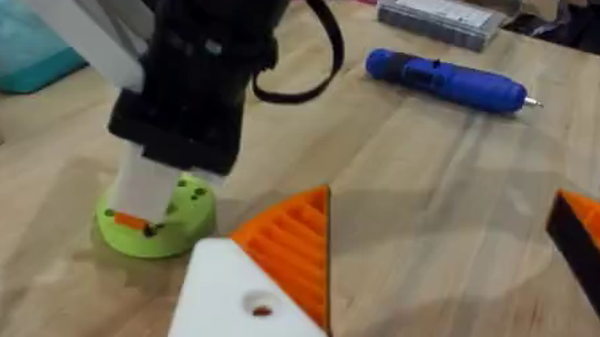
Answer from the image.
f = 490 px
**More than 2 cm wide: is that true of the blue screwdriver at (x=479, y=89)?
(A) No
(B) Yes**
(B) Yes

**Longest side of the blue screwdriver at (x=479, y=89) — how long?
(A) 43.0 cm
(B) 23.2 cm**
(B) 23.2 cm

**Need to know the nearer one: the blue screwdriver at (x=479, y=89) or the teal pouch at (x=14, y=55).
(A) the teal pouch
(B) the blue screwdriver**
(A) the teal pouch

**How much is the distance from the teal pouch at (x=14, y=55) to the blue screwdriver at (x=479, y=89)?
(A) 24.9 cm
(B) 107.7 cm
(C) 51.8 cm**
(C) 51.8 cm

